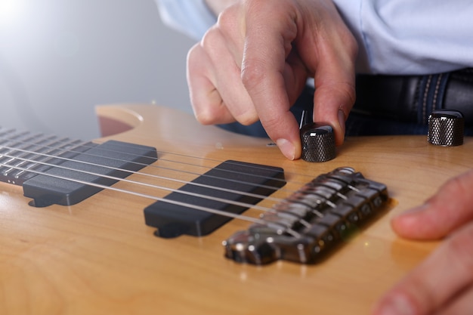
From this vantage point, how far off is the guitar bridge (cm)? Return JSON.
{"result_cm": 39.5}
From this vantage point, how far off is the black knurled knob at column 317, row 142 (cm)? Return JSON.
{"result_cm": 47.9}
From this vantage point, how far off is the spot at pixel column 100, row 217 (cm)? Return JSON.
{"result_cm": 44.7}
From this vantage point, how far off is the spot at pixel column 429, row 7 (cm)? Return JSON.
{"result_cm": 54.3}
